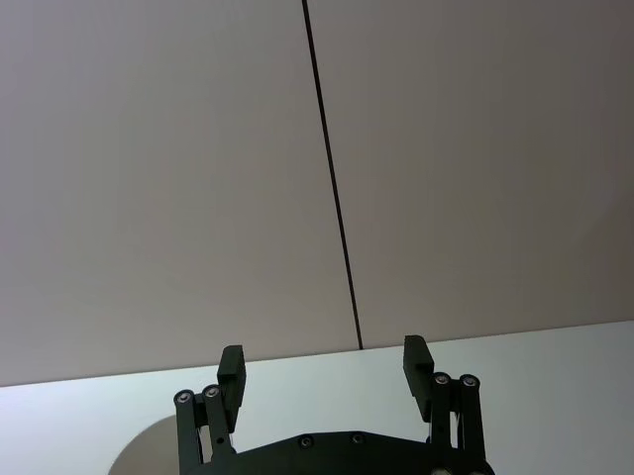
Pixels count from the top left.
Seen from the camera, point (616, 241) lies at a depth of 0.410 m.
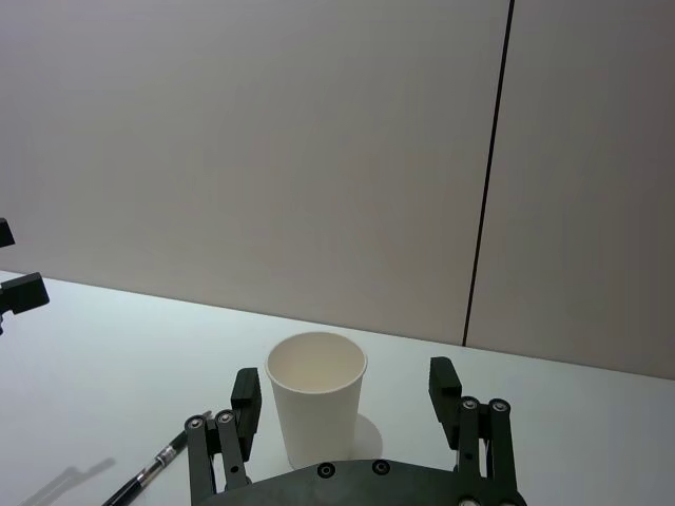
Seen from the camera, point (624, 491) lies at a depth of 0.383 m.
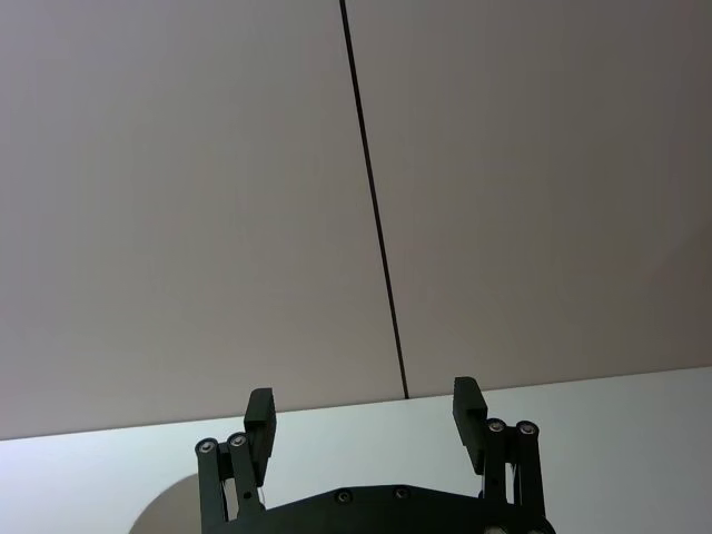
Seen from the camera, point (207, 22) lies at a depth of 0.331 m.
